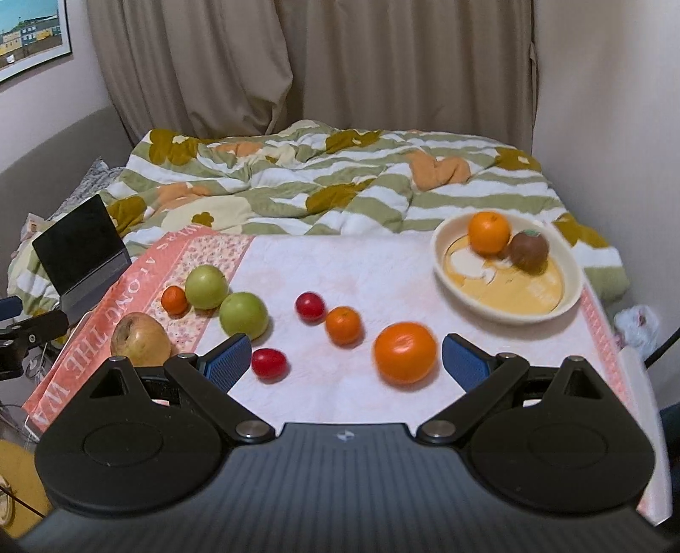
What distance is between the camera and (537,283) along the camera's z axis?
1.110 ft

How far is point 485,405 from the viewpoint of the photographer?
0.064m

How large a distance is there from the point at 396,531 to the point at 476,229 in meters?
0.384

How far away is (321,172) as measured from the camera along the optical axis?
101.5 centimetres

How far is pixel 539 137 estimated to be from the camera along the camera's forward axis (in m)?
1.122

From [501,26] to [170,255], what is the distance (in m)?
1.492

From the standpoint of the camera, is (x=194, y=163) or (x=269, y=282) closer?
(x=269, y=282)

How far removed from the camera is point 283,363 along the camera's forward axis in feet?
0.930

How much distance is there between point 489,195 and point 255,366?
80.6 centimetres

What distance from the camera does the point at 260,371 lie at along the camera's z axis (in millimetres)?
277

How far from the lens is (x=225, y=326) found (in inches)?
12.08

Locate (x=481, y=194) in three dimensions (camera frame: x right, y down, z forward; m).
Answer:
(0.400, -0.197, 0.853)

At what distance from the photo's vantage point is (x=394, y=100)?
1327 mm

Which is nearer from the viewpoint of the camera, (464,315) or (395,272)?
(464,315)

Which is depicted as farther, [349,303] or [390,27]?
[390,27]

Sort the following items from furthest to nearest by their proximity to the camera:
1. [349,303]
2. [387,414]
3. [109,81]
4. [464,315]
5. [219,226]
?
[109,81], [219,226], [349,303], [464,315], [387,414]

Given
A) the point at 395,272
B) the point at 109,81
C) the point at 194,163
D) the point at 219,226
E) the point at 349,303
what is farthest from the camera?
the point at 109,81

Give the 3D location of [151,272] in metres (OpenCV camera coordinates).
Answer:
(-0.292, 0.015, 0.419)

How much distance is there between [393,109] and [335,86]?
0.963 feet

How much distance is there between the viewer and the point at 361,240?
439 millimetres

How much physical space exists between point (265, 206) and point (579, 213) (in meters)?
1.049

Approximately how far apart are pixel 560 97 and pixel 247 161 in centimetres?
120.2

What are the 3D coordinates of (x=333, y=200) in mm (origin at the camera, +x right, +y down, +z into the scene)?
(-27, -164, 844)
